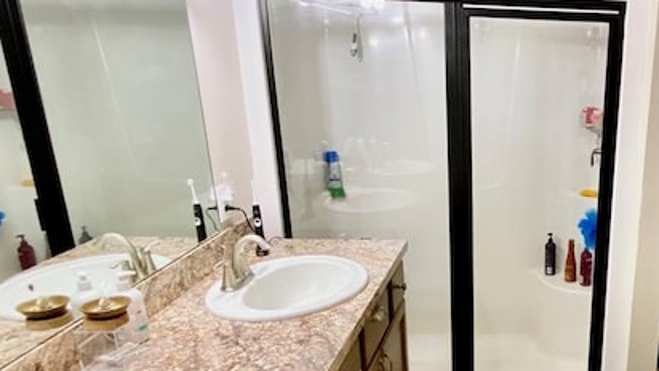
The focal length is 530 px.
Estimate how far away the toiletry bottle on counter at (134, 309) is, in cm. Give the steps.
Endpoints: (123, 268), (142, 341)
Physical span ≈ 18.3 cm
Apparent span = √((142 − 123)² + (341 − 268)²) = 75 px
Distance = focal length × physical span ÷ apparent span = 530 × 18.3 ÷ 75 = 129.3 cm
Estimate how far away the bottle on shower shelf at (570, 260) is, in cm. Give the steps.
Endpoints: (570, 238), (570, 283)
Physical span ≈ 22.8 cm
Apparent span = 283 − 238 = 45 px
Distance = focal length × physical span ÷ apparent span = 530 × 22.8 ÷ 45 = 268.5 cm
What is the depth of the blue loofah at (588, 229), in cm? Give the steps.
Endpoints: (592, 207), (590, 251)
Physical span ≈ 21.6 cm
Apparent span = √((592 − 590)² + (251 − 207)²) = 44 px
Distance = focal length × physical span ÷ apparent span = 530 × 21.6 ÷ 44 = 260.2 cm
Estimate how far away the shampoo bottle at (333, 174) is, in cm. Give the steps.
Endpoints: (329, 149), (337, 200)
Physical span ≈ 25.9 cm
Apparent span = √((337 − 329)² + (200 − 149)²) = 52 px
Distance = focal length × physical span ÷ apparent span = 530 × 25.9 ÷ 52 = 264.0 cm
